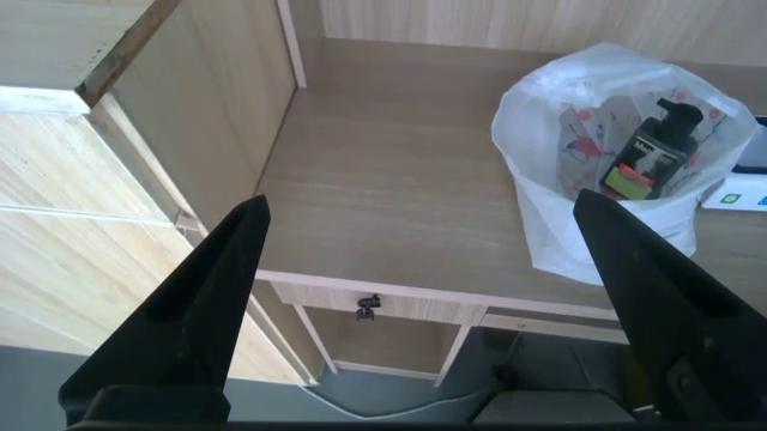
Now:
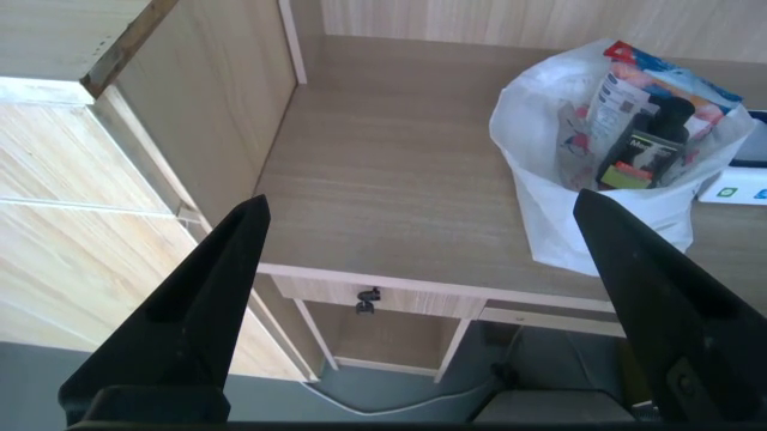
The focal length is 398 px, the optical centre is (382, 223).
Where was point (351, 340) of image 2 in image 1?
[351, 344]
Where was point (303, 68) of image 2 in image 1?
[303, 72]
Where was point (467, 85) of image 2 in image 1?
[468, 89]
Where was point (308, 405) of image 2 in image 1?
[307, 408]
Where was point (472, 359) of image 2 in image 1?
[473, 363]
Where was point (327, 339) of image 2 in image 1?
[327, 344]
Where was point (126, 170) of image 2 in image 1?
[123, 178]
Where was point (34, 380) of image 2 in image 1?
[32, 383]
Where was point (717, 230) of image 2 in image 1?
[720, 236]
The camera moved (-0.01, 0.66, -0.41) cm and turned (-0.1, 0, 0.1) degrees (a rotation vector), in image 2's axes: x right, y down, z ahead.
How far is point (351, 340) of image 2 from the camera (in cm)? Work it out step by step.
In image 1: (351, 344)
Lens distortion: small
Corrected for the turn = (351, 344) rotated by (0.1, 0, -0.1) degrees = (351, 343)
Shift in y = 343 − 340 = 3 px, too small to triangulate
Estimated depth ≈ 96.4 cm
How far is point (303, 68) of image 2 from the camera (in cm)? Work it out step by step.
In image 1: (303, 72)
Lens distortion: small
Corrected for the turn = (303, 72) rotated by (0.1, 0, -0.1) degrees = (303, 71)
Shift in y = 71 − 68 = 3 px, too small to triangulate
Estimated depth ≈ 59.8 cm
